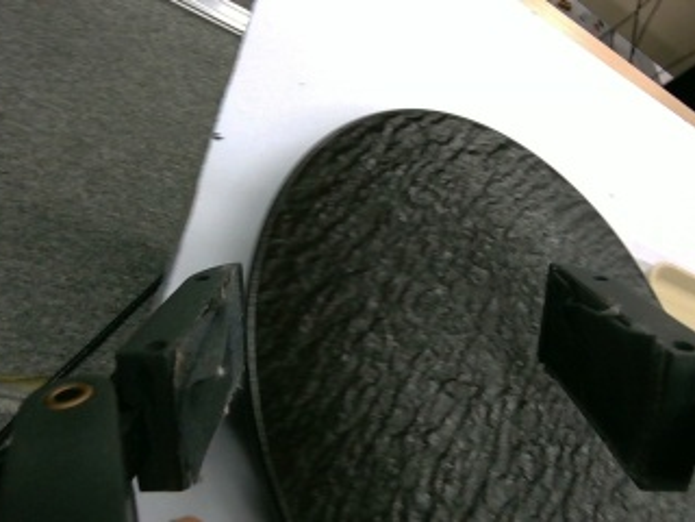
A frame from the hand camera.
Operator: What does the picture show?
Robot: A robot gripper's dark jaws are positioned over a round black object with a rippled surface on a white table.
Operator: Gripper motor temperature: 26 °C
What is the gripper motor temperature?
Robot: 26 °C
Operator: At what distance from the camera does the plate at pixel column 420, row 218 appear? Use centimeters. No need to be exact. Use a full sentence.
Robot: The z-distance from the camera to the plate at pixel column 420, row 218 is 18 centimeters.
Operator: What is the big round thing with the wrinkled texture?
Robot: It looks like a black textured plate.
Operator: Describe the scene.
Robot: A white tabletop fills much of the view, with a large dark item resting on it between two gripper jaws. Grey carpet is visible on the left, and part of a beige object shows at the right edge. A wooden edge runs across the top right corner.
